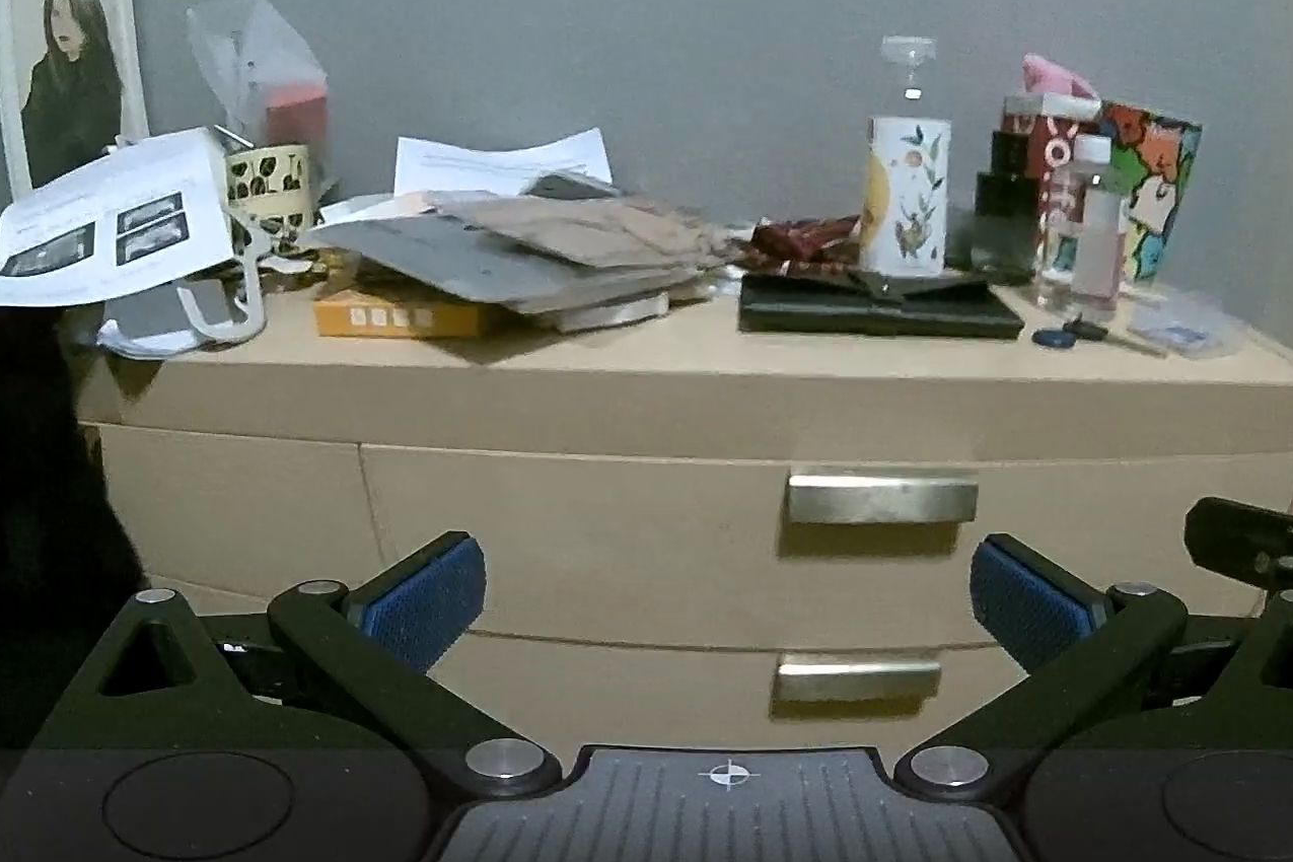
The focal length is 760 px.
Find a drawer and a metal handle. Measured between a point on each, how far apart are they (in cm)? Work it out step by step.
Drawer: pixel (615, 551), depth ≈ 39.8 cm
Metal handle: pixel (851, 496), depth ≈ 36.7 cm
Offset in the image plane ≈ 12.7 cm
Depth offset = 39.8 - 36.7 = 3.1 cm
Total distance = √(offset in the image plane² + depth offset²) = √(12.7² + 3.1²) = 13.1 cm
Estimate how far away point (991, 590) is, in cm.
12.8
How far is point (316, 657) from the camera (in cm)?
7.5
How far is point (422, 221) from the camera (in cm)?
45.0
